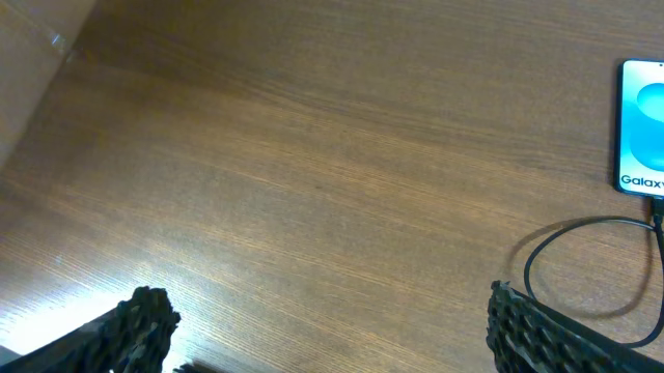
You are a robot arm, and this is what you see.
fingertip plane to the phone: 27.8 cm
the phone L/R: right
